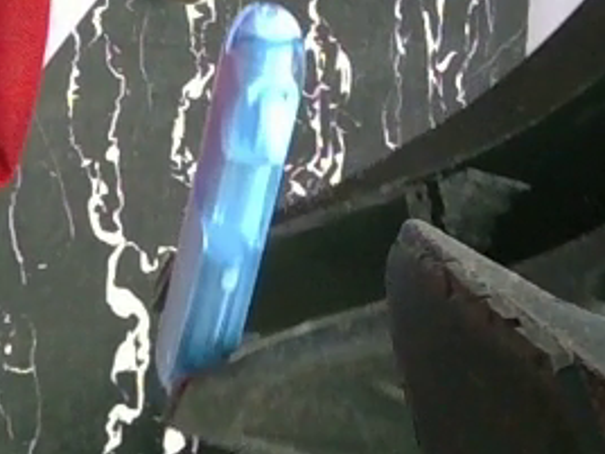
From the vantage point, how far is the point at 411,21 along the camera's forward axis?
1.928ft

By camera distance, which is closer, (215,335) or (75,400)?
(215,335)

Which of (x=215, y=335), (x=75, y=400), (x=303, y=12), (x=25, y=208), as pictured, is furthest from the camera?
(x=303, y=12)

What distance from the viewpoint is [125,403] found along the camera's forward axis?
0.46 m

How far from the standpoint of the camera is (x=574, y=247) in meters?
0.18

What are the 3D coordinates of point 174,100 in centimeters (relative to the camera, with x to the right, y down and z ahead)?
(-5.9, -5.8, 44.2)

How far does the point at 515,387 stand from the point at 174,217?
0.36 m

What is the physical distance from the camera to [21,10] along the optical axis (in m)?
0.26

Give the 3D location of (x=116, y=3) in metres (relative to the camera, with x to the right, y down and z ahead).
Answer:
(-0.079, -0.095, 0.402)

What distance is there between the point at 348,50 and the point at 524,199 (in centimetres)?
34.8

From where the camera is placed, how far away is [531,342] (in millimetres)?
102

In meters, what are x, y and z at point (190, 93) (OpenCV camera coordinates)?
(-0.052, -0.062, 0.450)

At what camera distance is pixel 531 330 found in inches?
4.11

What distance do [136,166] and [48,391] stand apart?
0.10m

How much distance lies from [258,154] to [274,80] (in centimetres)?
1.3

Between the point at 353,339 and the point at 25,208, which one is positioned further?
the point at 25,208

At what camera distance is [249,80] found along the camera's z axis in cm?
15.2

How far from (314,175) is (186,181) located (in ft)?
0.34

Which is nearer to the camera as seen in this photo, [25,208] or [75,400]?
[25,208]

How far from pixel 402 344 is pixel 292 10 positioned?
373 mm

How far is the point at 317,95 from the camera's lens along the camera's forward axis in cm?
52.9

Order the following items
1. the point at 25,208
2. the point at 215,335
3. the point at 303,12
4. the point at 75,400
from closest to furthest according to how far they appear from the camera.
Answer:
the point at 215,335, the point at 25,208, the point at 75,400, the point at 303,12

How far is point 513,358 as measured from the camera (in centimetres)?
10.6
